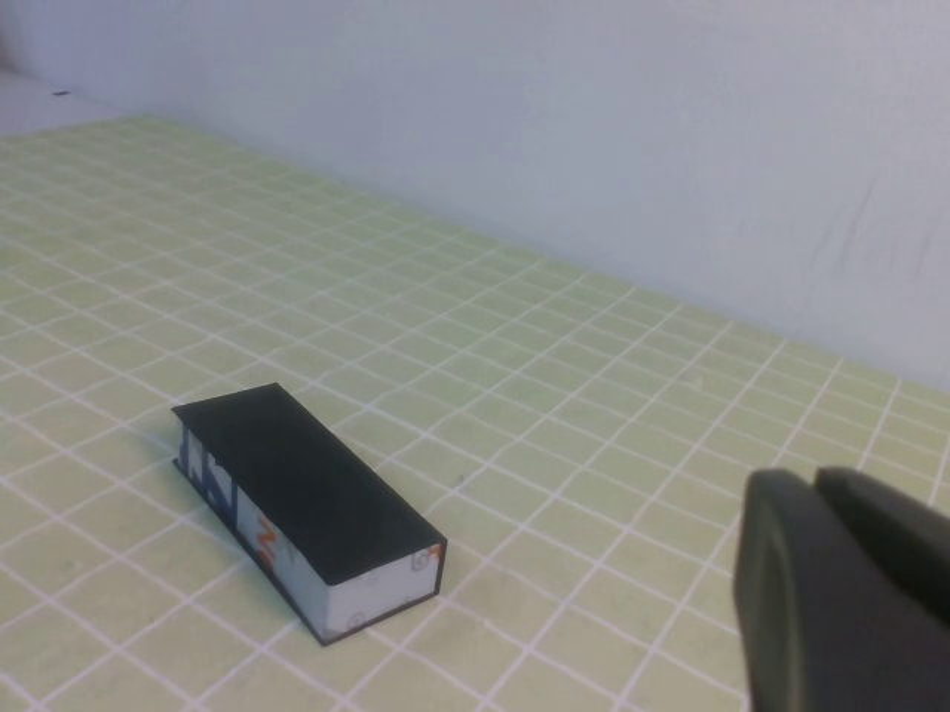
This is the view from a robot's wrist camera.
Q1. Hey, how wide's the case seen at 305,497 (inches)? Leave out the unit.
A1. 2.9

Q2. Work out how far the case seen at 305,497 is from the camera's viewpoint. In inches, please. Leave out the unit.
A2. 18.1

